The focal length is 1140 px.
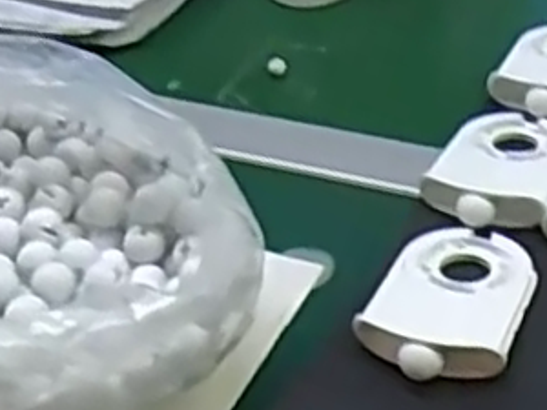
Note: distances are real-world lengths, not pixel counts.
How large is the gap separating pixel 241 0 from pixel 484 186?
1.108 feet

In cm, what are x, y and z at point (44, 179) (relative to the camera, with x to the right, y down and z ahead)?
(-9.8, -1.1, 49.6)

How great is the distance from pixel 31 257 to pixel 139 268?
42mm

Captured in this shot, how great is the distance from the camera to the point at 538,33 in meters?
0.606

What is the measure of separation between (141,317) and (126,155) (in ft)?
0.416

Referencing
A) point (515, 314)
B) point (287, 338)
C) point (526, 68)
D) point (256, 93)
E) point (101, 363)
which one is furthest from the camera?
point (256, 93)

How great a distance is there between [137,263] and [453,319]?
129 millimetres

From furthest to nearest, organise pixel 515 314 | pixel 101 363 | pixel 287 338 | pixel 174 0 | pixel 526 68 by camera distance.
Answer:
pixel 174 0, pixel 526 68, pixel 287 338, pixel 515 314, pixel 101 363

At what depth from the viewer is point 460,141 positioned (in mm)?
535

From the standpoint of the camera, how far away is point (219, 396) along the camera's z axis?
47.4 cm

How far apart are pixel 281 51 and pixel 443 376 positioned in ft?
1.073

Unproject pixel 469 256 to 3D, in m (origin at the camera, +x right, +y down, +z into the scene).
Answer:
(0.082, 0.021, 0.472)

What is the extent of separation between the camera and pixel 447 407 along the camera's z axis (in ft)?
1.370

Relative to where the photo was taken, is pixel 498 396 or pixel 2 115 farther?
pixel 2 115

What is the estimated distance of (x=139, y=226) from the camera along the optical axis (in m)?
0.469

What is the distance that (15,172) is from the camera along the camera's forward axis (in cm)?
50.2

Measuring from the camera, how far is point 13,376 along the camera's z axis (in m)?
0.389

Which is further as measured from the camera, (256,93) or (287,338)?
(256,93)

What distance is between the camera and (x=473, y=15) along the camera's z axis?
2.531 ft

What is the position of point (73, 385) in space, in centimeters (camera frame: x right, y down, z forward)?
(-6.7, 6.1, 39.3)

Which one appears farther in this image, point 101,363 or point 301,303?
point 301,303

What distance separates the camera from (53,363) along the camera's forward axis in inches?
15.36

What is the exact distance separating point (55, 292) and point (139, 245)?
0.139 ft
